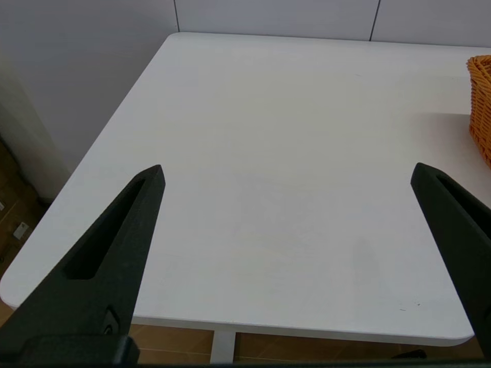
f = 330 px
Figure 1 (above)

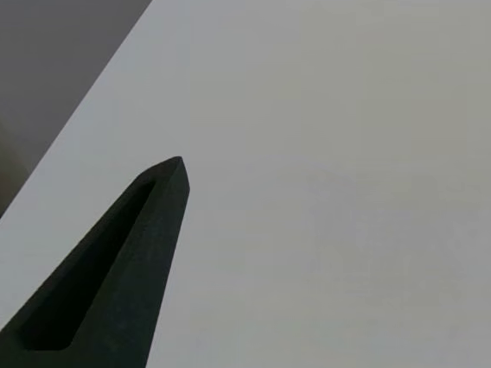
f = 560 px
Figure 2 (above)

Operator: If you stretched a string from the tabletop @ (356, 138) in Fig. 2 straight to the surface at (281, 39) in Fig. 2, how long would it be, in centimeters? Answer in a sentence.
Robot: Taking depth into account, the tabletop @ (356, 138) in Fig. 2 and the surface at (281, 39) in Fig. 2 are 15.9 centimeters apart.
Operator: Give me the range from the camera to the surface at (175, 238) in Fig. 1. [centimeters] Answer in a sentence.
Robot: From the lens, the surface at (175, 238) in Fig. 1 is about 33.4 centimeters away.
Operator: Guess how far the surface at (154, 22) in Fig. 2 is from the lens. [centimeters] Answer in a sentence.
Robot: The surface at (154, 22) in Fig. 2 is at a depth of 56.9 centimeters.
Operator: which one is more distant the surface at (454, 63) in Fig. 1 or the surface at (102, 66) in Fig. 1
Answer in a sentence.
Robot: Of the surface at (454, 63) in Fig. 1 and the surface at (102, 66) in Fig. 1, the camera is farther from the surface at (102, 66) in Fig. 1.
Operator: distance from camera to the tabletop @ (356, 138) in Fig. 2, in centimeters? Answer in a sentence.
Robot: The distance between the camera and the tabletop @ (356, 138) in Fig. 2 comes out to 41.9 centimeters.
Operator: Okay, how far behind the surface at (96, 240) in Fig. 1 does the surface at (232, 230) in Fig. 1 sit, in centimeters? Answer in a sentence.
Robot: The distance from the camera to the surface at (232, 230) in Fig. 1 exceeds that to the surface at (96, 240) in Fig. 1 by 25.4 centimeters.
